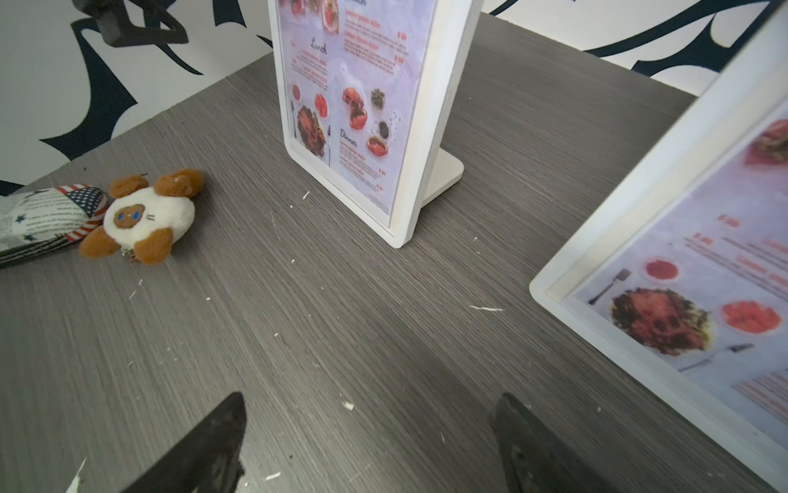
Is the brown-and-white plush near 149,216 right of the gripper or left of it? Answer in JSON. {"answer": "left"}
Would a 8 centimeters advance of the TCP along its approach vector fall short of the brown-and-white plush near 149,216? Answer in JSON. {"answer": true}
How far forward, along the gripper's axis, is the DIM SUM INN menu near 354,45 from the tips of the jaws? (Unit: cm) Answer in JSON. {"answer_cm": 15.1}
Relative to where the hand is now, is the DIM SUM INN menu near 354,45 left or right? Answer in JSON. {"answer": "left"}
